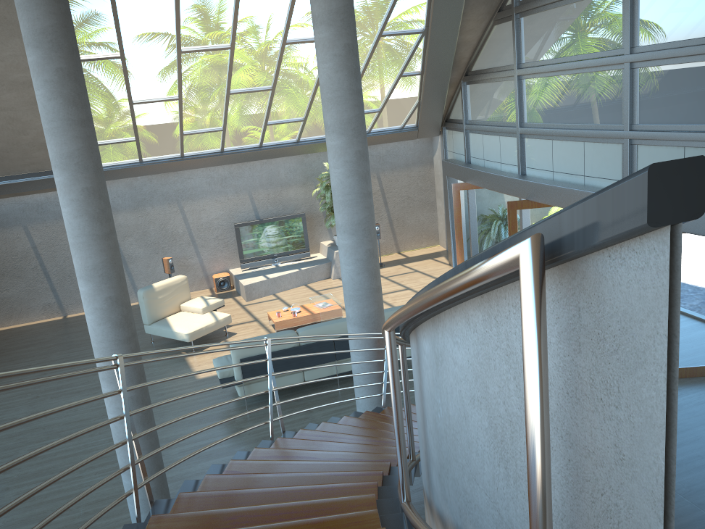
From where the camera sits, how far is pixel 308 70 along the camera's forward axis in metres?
10.5

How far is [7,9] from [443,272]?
29.5 feet

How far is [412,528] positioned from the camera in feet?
7.61

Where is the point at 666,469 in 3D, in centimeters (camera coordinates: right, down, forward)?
(50, 33, 103)

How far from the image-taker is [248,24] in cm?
892

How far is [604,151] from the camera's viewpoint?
827 cm

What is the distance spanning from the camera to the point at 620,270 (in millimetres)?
1016

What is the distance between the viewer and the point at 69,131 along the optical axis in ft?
16.5

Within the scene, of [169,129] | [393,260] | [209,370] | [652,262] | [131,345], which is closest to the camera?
[652,262]

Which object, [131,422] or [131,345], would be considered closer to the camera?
[131,422]

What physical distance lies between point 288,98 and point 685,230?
686cm

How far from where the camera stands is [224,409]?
8431 millimetres

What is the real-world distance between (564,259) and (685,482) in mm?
5944

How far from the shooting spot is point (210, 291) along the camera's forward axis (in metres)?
14.0

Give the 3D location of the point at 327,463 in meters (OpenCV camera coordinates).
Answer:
(-0.14, 1.14, 3.67)

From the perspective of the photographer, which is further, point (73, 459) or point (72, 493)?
point (73, 459)

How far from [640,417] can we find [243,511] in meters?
2.07

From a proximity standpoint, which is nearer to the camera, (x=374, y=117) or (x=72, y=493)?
(x=72, y=493)

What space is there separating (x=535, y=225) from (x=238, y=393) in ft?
24.7

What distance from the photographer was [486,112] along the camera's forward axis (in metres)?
11.4

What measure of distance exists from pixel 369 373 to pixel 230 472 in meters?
2.49

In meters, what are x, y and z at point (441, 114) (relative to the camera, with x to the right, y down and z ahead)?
(1.84, -3.09, 13.29)

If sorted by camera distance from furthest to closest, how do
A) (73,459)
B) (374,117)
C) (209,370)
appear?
1. (374,117)
2. (73,459)
3. (209,370)
